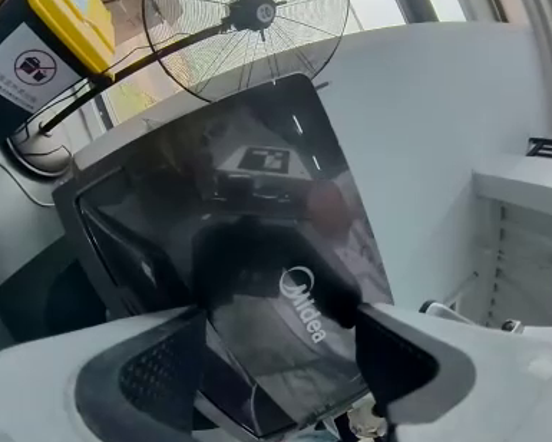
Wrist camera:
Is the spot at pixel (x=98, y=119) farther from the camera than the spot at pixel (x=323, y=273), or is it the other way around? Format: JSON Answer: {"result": "spot at pixel (x=98, y=119)"}
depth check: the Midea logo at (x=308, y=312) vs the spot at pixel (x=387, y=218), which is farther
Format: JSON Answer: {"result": "spot at pixel (x=387, y=218)"}
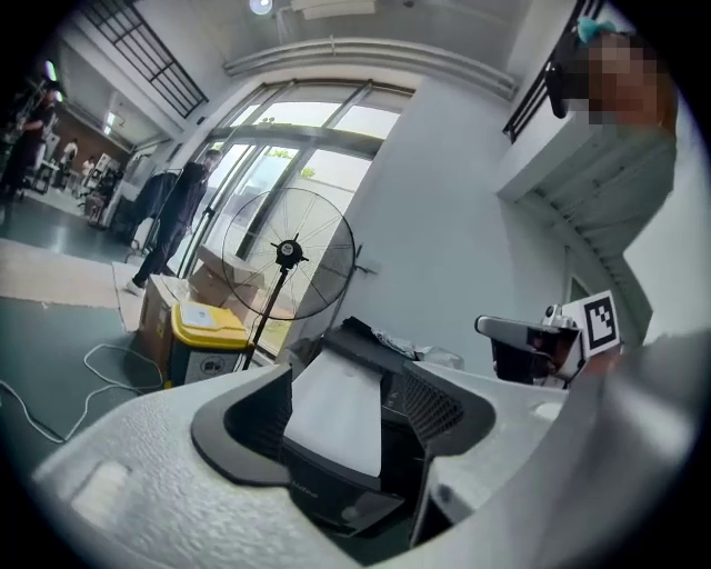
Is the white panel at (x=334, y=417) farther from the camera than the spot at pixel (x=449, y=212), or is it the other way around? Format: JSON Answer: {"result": "spot at pixel (x=449, y=212)"}
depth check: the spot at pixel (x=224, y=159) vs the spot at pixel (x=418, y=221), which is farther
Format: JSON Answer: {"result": "spot at pixel (x=224, y=159)"}
